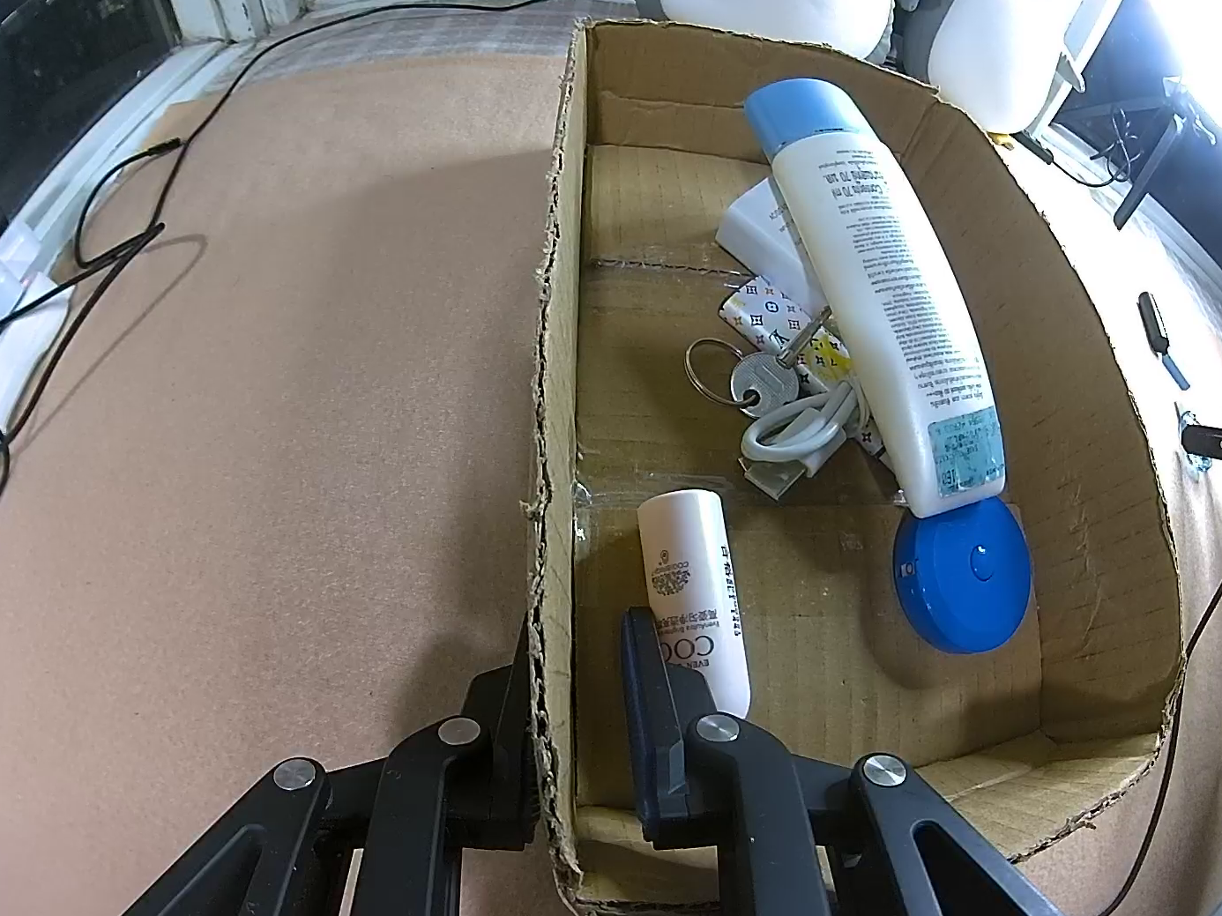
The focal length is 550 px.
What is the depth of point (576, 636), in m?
0.129
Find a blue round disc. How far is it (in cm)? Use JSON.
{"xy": [960, 563], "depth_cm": 12.3}
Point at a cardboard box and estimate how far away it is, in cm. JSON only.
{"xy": [1029, 734], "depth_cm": 12.1}
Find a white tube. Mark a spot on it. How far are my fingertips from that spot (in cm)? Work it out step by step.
Where the fingertips would meet: at (590, 630), depth ≈ 13.1 cm
White tube: at (690, 584), depth ≈ 11.4 cm
Forward = object depth - fingertip depth = 11.4 - 13.1 = -1.7 cm
Right of the fingertips ≈ 2.1 cm
Down from the fingertips ≈ -1.4 cm
Straight-line distance = √(forward² + right² + down²) = √((-1.7)² + 2.1² + (-1.4)²) = 3.0 cm
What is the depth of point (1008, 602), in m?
0.120
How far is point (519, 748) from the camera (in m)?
0.075
